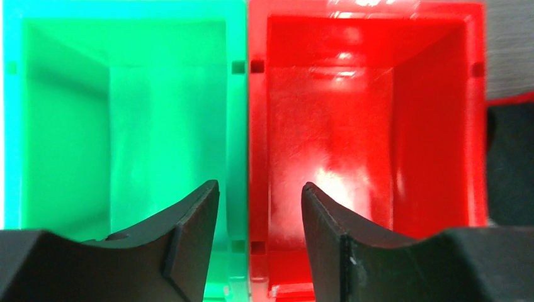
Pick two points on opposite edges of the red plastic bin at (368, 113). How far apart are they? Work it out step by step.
True size ≈ 12.3 cm
Edge pixels: (249, 151), (484, 150)
Size in the image = √((484 − 249)² + (151 − 150)²) = 235 px
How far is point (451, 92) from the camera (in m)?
0.152
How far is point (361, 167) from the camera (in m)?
0.213
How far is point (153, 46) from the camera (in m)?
0.171
